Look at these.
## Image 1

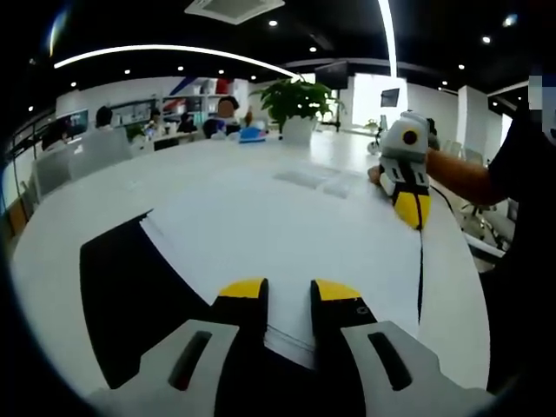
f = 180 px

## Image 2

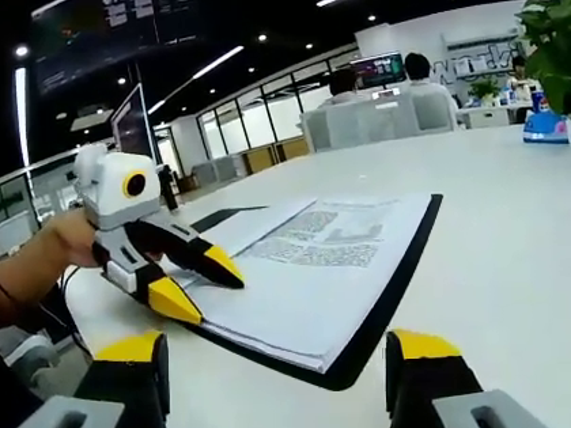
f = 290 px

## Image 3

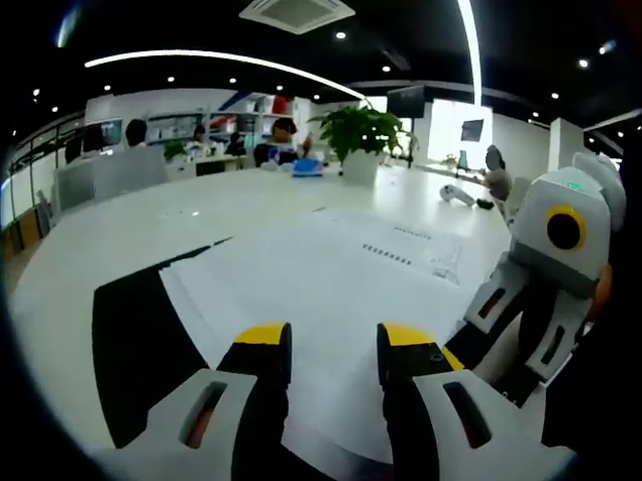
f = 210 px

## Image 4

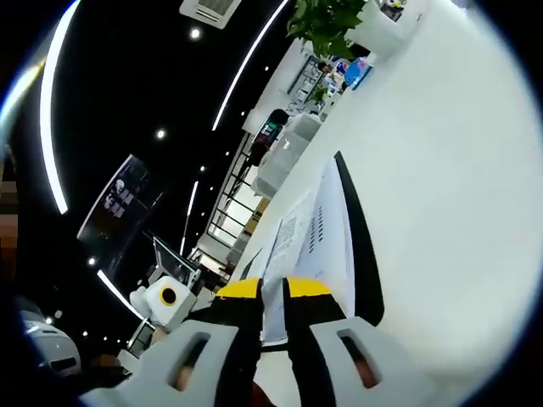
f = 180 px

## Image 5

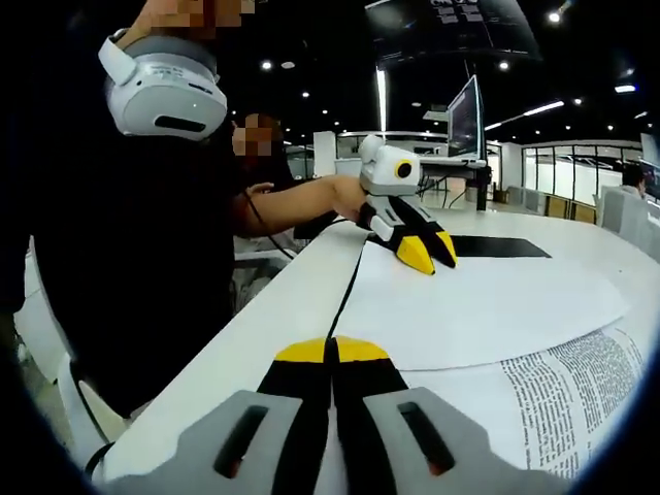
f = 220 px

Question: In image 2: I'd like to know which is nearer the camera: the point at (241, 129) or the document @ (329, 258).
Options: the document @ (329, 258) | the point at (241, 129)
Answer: the document @ (329, 258)

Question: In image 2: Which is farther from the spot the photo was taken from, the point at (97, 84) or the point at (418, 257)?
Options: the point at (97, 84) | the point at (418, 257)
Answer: the point at (97, 84)

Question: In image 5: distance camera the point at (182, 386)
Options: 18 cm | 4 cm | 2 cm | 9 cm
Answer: 9 cm

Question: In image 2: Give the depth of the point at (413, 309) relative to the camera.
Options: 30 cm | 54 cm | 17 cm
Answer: 17 cm

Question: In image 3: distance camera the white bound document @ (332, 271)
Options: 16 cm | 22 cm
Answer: 22 cm

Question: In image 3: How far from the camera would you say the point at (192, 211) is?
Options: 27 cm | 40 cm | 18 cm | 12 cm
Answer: 40 cm

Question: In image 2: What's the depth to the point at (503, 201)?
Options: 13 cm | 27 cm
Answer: 27 cm

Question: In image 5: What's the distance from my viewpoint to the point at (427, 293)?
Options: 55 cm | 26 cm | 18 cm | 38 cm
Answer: 18 cm

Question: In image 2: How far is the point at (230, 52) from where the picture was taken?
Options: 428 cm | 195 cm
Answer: 428 cm

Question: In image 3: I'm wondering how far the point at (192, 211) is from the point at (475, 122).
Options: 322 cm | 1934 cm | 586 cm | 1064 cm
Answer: 322 cm

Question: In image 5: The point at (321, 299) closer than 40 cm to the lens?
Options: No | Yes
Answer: Yes

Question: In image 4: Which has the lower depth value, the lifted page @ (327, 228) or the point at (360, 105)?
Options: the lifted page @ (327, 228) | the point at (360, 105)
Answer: the lifted page @ (327, 228)

